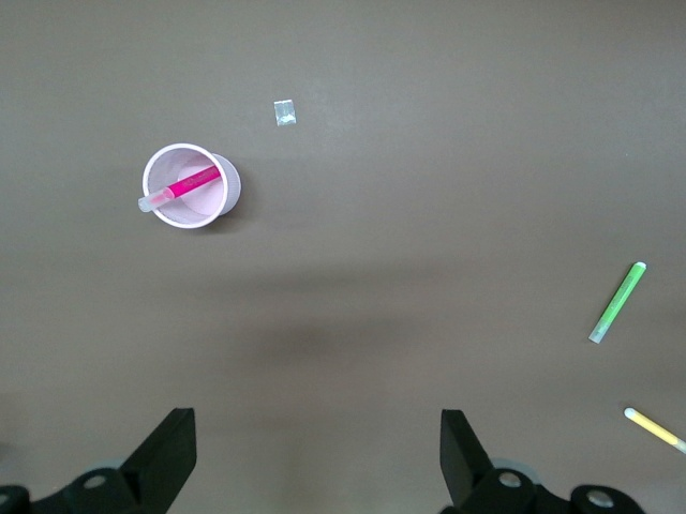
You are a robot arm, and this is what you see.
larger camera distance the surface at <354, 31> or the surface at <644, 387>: The surface at <644, 387>
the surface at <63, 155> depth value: 51.5 cm
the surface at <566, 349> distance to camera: 61.3 cm
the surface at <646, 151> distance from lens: 56.1 cm
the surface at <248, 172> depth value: 53.4 cm
